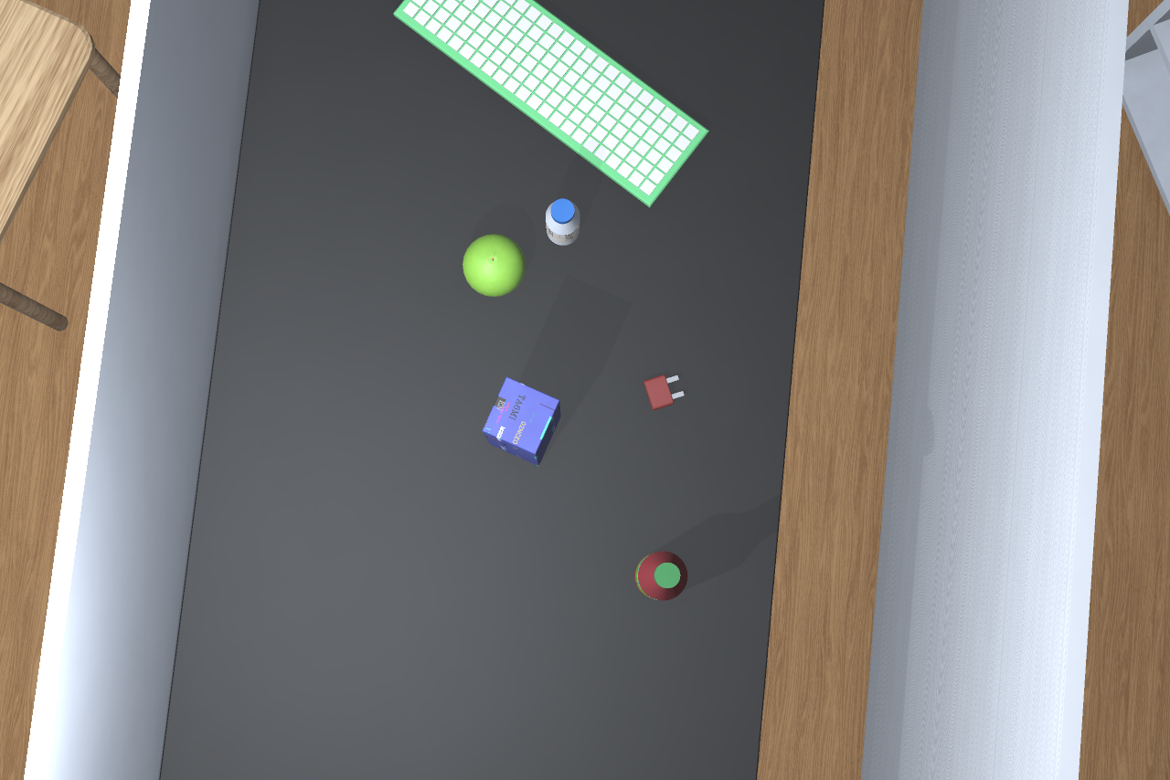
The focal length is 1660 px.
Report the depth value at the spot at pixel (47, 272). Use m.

2.88 m

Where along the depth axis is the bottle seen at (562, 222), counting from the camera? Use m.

2.10 m

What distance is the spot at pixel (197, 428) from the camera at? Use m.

2.15 m

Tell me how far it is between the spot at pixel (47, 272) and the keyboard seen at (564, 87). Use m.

1.15 m

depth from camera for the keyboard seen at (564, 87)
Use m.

2.21 m

